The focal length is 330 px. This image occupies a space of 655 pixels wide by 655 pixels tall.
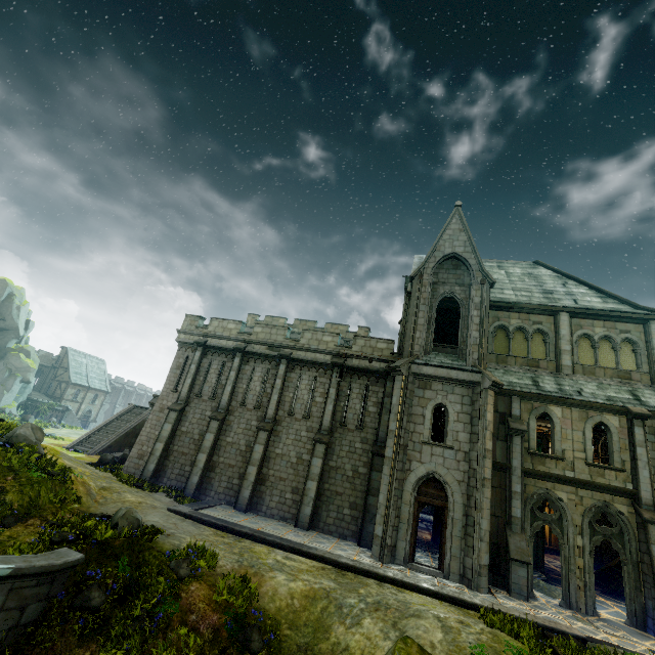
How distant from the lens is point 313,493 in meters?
16.9

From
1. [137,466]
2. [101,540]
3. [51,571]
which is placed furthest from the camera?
[137,466]

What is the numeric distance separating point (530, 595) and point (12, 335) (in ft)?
217

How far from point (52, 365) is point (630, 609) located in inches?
3037

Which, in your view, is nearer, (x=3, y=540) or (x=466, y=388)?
(x=3, y=540)

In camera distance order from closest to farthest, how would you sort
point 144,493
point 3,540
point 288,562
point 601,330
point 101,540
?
point 3,540, point 101,540, point 288,562, point 144,493, point 601,330

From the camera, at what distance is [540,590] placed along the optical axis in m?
14.6

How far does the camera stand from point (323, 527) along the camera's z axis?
1662cm

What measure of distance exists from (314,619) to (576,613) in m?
10.9

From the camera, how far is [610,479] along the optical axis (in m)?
14.3

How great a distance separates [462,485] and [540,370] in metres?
7.78

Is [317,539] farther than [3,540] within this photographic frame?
Yes

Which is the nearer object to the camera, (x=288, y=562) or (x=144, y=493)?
(x=288, y=562)

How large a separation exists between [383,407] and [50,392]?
65770 mm

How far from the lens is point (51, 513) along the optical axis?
10.6m

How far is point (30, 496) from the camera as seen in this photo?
416 inches

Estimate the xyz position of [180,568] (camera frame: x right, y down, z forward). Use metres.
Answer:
(-4.29, 7.04, 9.57)

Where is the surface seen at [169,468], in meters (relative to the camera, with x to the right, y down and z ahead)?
(-9.41, 8.37, 19.48)

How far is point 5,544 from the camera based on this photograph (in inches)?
338

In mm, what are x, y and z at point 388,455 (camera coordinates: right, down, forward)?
(2849, 6008, 15320)

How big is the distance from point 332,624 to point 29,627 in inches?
292

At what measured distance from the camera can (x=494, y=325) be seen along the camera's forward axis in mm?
19250

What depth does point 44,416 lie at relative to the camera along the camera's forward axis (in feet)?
171
